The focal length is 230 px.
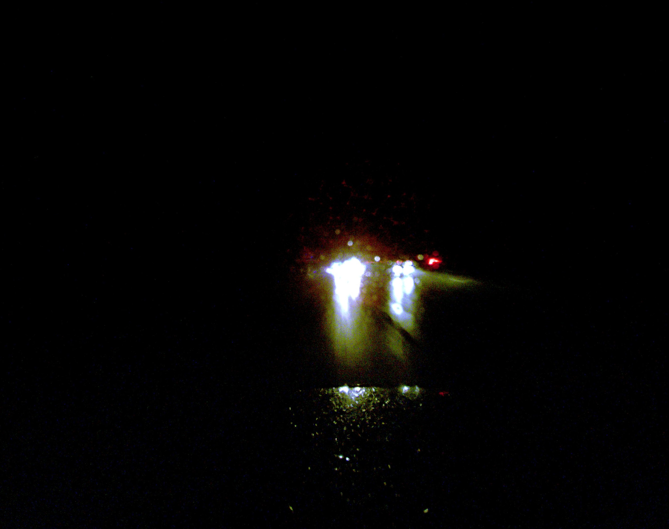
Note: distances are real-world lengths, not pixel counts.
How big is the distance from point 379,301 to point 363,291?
355 centimetres

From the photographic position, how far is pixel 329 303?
961 cm

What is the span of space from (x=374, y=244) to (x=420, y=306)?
653cm

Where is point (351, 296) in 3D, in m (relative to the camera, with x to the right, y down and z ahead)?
(0.78, 1.41, 11.45)

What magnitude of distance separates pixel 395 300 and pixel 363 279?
41.1 ft

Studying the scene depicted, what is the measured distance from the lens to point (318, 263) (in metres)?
66.0

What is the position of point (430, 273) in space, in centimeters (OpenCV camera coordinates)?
(994, 72, 2477)

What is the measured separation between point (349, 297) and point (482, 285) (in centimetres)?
975

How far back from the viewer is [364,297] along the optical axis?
11.2 meters

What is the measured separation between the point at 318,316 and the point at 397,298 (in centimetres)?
442

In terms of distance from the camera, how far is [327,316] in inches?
295

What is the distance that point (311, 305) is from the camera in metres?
9.44

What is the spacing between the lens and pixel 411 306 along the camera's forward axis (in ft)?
28.2

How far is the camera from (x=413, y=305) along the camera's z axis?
29.1ft

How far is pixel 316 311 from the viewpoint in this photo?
321 inches

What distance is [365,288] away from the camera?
14464mm

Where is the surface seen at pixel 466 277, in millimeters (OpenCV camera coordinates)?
(10251, 771, 18516)
